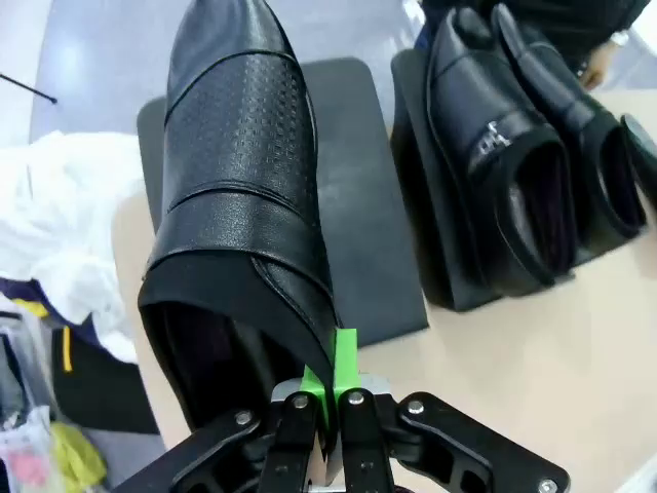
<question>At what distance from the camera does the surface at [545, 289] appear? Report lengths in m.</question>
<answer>~0.251 m</answer>
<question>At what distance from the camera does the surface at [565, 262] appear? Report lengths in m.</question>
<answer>~0.254 m</answer>
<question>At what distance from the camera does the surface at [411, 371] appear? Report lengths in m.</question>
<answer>~0.373 m</answer>
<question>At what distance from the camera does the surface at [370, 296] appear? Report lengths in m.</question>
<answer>~0.314 m</answer>
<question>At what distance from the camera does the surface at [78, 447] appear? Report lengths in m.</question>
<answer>~0.993 m</answer>
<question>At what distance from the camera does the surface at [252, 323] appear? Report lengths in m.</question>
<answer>~0.117 m</answer>
